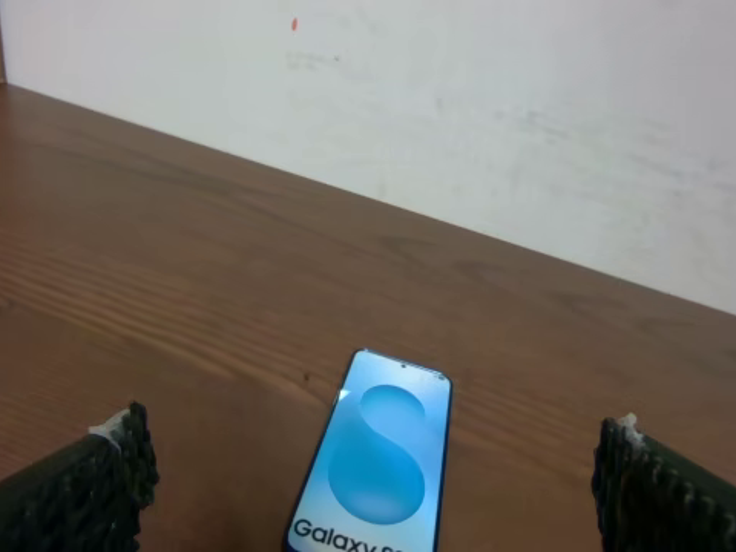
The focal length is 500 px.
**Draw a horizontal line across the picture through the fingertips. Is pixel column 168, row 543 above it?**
no

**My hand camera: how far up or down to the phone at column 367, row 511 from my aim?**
0.151 meters down

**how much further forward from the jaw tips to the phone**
approx. 0.107 meters

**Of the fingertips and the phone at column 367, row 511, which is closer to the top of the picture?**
the fingertips

